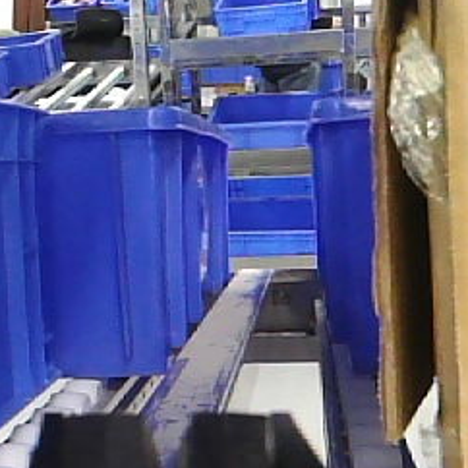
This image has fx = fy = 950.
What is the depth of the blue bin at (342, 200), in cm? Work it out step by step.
True span ≈ 15.4 cm
Edges: (338, 101), (348, 346)
Apparent span = √((348 − 338)² + (346 − 101)²) = 245 px
Distance = focal length × true span ÷ apparent span = 950 × 15.4 ÷ 245 = 59.7 cm
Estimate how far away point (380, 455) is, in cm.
43.2
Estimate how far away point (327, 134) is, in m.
0.60
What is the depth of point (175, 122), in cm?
60.1
